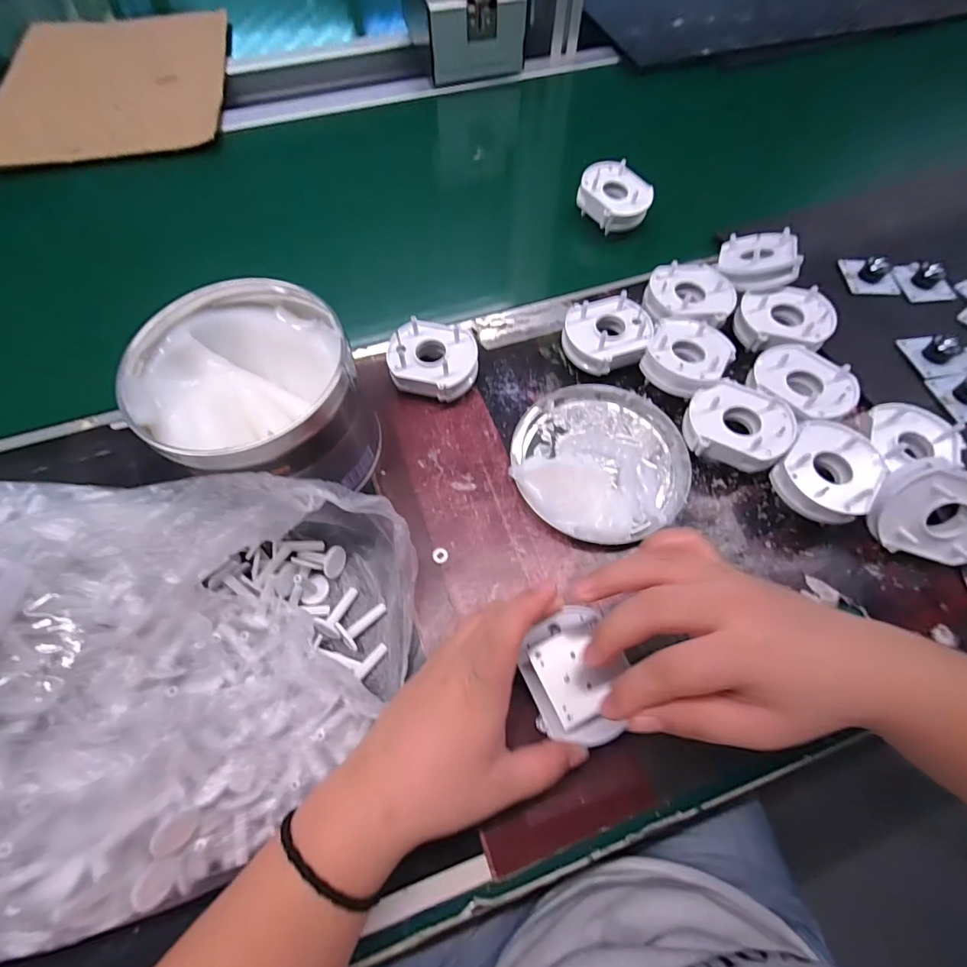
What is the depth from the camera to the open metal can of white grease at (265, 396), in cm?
30.6
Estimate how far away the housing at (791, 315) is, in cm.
37.3
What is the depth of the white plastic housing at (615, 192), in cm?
45.3
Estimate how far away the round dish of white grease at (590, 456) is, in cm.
33.5
